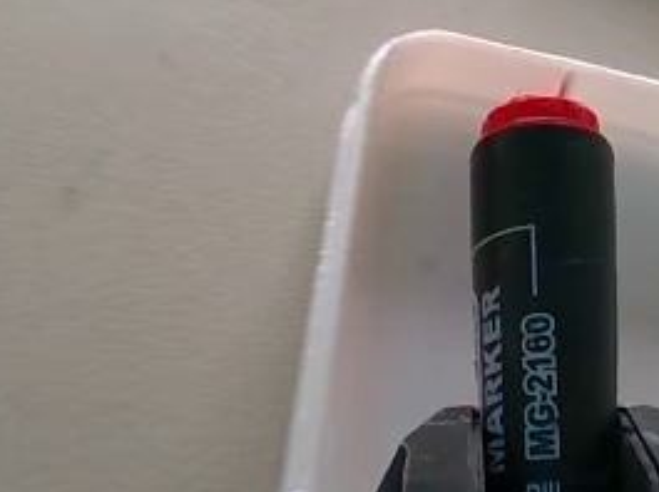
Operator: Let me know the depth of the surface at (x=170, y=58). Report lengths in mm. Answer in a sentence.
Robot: From where the picture was taken, the surface at (x=170, y=58) is about 196 mm away.
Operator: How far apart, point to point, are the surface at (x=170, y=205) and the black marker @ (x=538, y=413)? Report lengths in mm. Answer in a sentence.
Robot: Measured point to point, the surface at (x=170, y=205) and the black marker @ (x=538, y=413) are 89 mm apart.
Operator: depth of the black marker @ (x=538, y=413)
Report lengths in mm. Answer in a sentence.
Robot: From the viewpoint of this photo, the black marker @ (x=538, y=413) is 111 mm away.
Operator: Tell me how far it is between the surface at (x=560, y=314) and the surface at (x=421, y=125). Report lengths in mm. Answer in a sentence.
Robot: Measured point to point, the surface at (x=560, y=314) and the surface at (x=421, y=125) are 83 mm apart.
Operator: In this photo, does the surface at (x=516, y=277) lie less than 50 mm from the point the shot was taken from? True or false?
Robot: false
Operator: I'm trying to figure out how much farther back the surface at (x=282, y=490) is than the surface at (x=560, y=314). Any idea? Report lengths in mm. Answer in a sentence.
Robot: The surface at (x=282, y=490) is farther from the camera than the surface at (x=560, y=314) by 40 mm.
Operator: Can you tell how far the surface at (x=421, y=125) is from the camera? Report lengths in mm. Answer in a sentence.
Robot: Along the camera's viewing axis, the surface at (x=421, y=125) is 191 mm out.
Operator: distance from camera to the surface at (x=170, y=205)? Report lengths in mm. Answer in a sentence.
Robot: The camera is separated from the surface at (x=170, y=205) by 180 mm.
